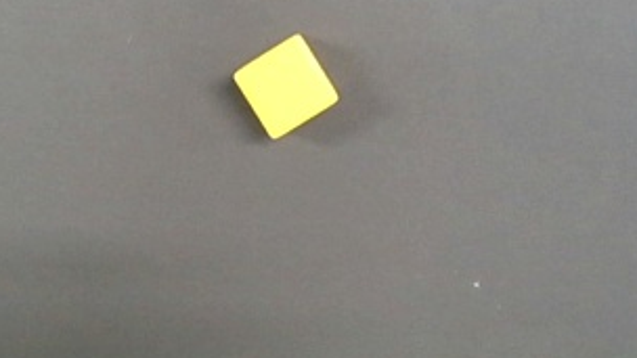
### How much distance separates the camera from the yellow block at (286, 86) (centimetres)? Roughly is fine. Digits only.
51

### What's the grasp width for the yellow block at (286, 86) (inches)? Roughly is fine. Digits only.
2

